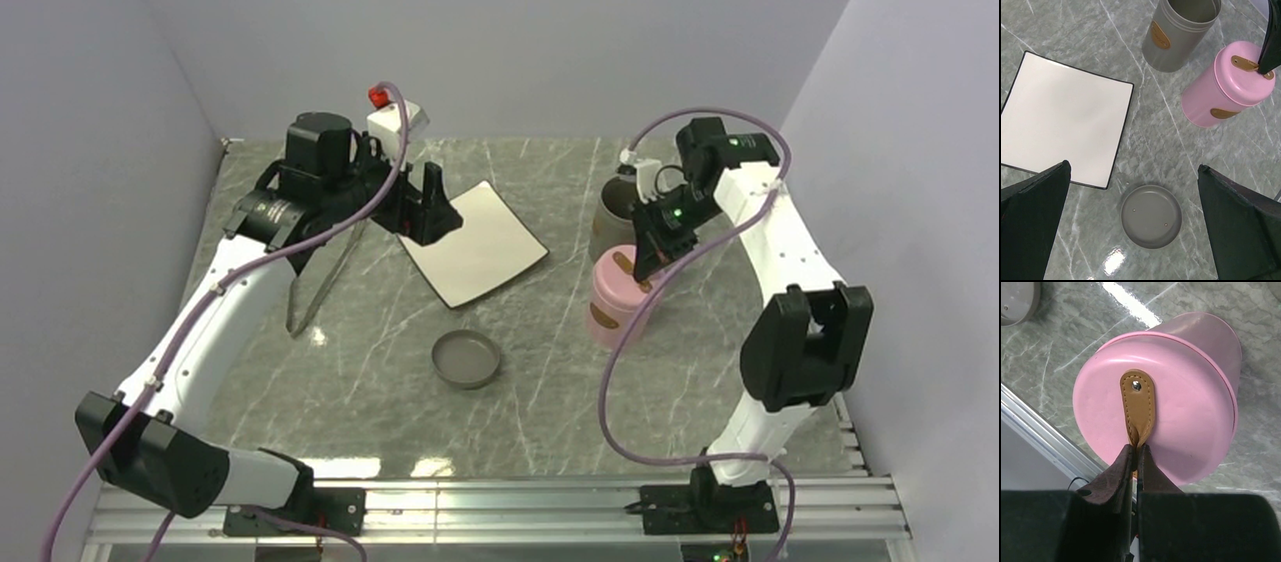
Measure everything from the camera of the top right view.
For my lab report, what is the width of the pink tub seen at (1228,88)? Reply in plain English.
Just about 0.097 metres.

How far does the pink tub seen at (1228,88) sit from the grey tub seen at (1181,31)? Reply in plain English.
roughly 0.127 metres

